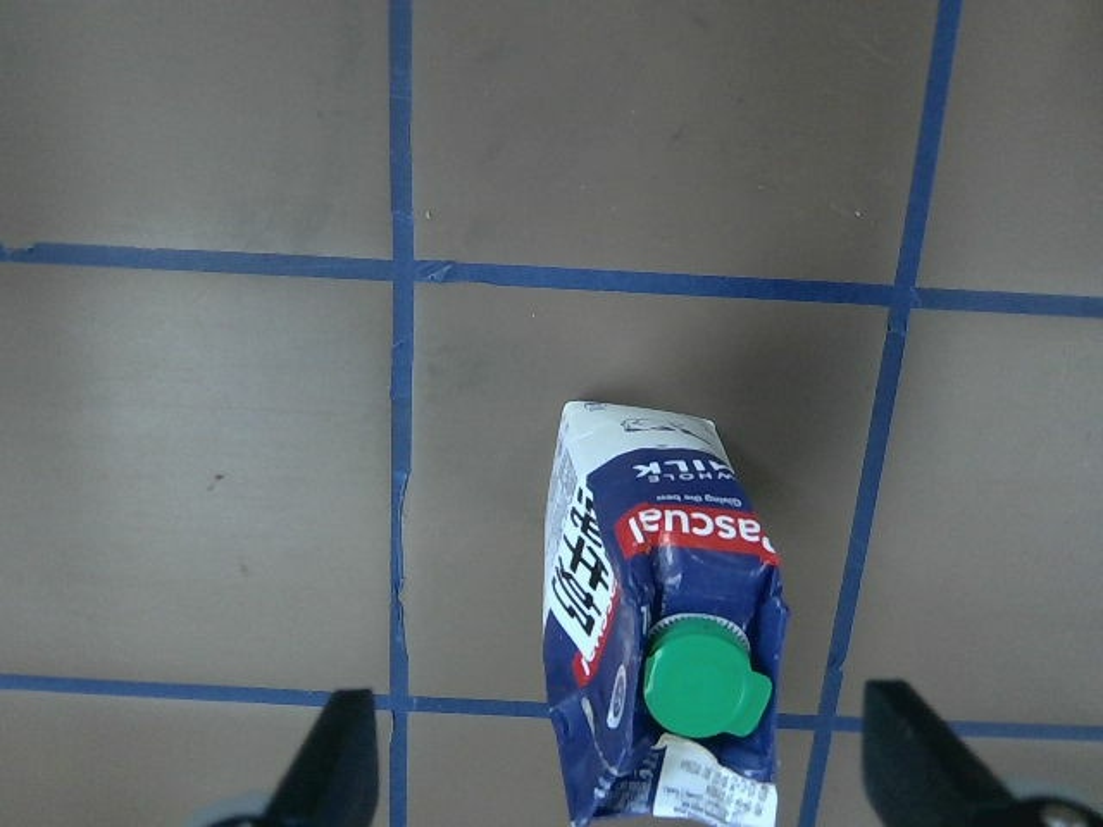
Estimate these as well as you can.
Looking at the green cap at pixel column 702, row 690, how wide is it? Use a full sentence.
The green cap at pixel column 702, row 690 has a width of 0.03 meters.
